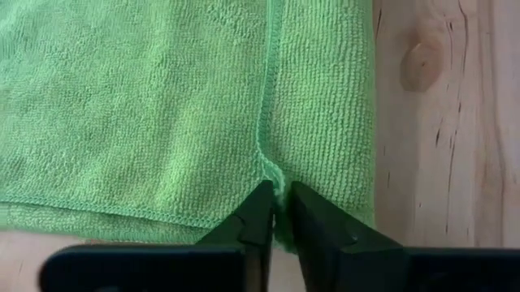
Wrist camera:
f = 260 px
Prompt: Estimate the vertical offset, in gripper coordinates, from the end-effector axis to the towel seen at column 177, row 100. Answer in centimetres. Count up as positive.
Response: 3

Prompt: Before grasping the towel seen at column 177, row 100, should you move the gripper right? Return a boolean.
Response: False

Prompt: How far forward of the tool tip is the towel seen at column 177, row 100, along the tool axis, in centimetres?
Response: 3

